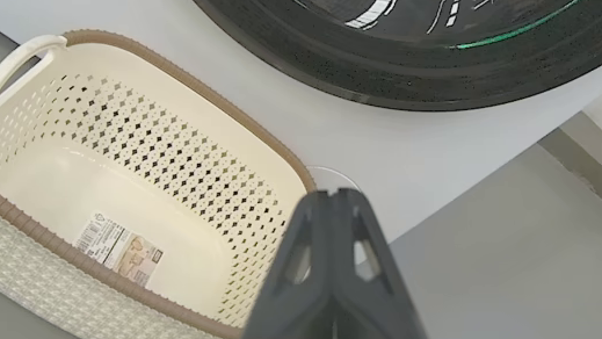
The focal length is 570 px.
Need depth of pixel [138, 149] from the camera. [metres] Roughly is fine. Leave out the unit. 0.58
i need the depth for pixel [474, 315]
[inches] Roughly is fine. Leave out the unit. 32
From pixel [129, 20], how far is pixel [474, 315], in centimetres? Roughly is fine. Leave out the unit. 61
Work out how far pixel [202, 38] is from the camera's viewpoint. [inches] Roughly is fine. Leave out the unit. 21
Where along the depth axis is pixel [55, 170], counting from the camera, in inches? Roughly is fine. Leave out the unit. 22
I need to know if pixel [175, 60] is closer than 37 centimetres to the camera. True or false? false
